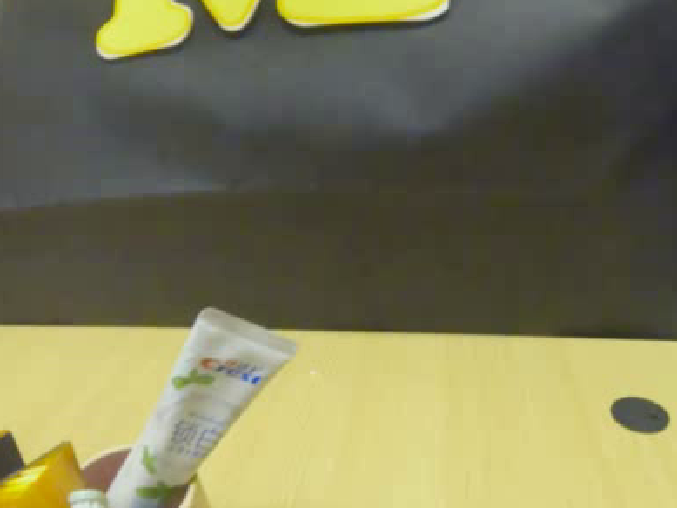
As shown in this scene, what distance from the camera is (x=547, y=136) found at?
45.7 cm

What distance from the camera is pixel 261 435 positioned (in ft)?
1.323

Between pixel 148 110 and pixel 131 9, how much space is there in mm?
132

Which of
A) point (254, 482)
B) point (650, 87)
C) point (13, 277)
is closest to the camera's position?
point (254, 482)

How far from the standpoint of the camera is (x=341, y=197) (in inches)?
20.30

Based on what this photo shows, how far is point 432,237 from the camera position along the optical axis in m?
0.513

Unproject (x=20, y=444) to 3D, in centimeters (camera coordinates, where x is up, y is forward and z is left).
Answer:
(-16.1, 41.6, 28.1)

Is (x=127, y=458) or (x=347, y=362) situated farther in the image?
(x=347, y=362)

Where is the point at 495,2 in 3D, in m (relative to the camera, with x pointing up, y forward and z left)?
(0.250, 0.431, -0.118)

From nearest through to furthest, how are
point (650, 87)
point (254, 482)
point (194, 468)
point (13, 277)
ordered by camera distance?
point (194, 468) → point (254, 482) → point (650, 87) → point (13, 277)

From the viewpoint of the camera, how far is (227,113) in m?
0.511

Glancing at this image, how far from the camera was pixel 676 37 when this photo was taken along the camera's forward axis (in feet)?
1.318

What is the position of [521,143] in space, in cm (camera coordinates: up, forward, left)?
(11.3, 46.4, -14.8)

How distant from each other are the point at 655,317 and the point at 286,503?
15.70 inches

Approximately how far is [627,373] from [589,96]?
27.5 centimetres

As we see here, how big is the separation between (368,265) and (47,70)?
43.0cm

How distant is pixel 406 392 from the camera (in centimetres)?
44.5

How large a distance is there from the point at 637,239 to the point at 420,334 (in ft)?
0.761

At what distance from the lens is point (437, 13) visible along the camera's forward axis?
0.441m

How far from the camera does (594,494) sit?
303 mm

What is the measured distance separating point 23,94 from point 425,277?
1.641ft

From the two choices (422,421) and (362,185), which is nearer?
(422,421)

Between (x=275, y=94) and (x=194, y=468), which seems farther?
(x=275, y=94)
